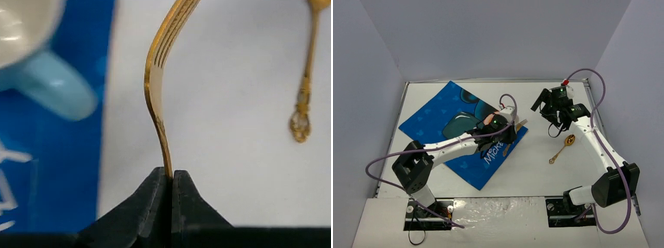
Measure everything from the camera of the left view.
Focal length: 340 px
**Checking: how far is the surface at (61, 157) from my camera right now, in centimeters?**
Approx. 24.1 centimetres.

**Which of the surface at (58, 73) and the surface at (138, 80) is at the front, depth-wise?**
The surface at (58, 73).

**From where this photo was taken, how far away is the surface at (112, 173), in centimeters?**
Approx. 25.5 centimetres.

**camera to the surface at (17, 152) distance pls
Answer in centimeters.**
Approx. 23.2 centimetres.

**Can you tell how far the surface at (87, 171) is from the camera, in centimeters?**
Approx. 24.7 centimetres.

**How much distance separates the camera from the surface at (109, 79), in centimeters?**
Approx. 26.0 centimetres.

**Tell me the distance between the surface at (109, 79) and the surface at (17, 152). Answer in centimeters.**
Approx. 8.3 centimetres.

